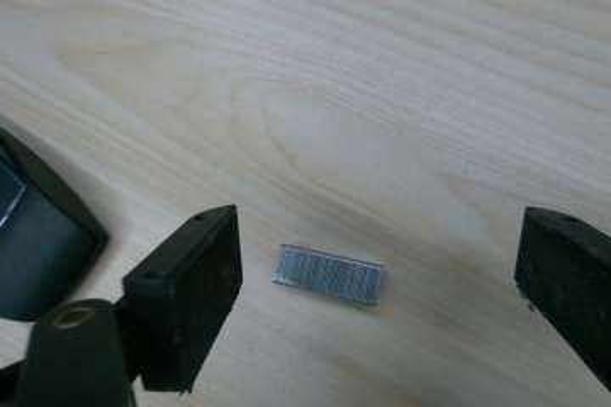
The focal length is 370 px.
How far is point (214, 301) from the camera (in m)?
0.080
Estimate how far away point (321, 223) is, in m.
0.129
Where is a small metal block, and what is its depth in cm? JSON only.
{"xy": [323, 273], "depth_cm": 11.7}
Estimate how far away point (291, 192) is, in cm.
13.2
